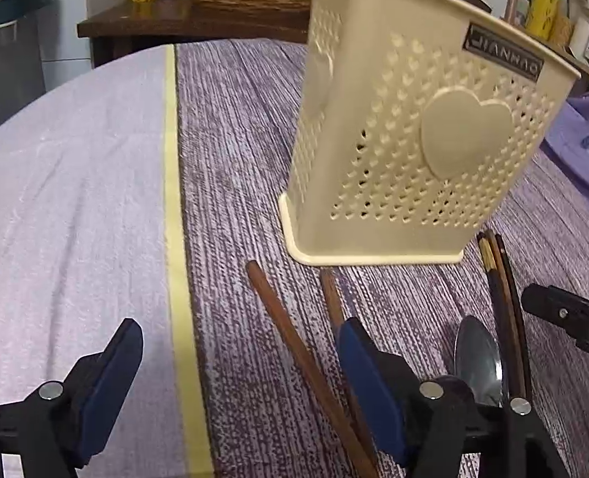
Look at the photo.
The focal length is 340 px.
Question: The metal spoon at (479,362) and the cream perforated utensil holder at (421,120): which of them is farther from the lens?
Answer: The metal spoon.

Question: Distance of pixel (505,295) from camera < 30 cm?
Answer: Yes.

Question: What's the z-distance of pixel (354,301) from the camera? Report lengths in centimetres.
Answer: 18.6 cm.

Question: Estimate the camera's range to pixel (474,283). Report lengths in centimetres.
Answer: 21.6 cm.

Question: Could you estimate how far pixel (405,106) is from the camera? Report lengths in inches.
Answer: 5.0 in.

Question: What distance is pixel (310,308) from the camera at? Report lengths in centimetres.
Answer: 17.7 cm.

